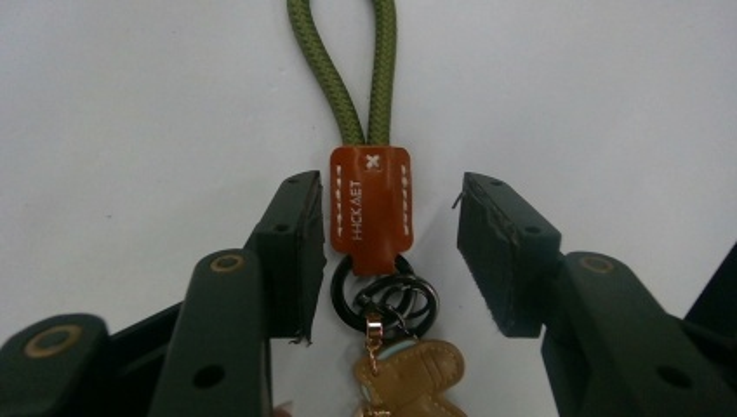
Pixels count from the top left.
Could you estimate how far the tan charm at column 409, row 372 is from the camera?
12.3 centimeters

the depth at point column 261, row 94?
11.9 centimeters

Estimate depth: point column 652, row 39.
14.1 centimeters

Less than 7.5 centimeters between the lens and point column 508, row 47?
No

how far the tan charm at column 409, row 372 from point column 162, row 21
13.5 centimeters

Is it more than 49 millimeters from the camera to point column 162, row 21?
Yes

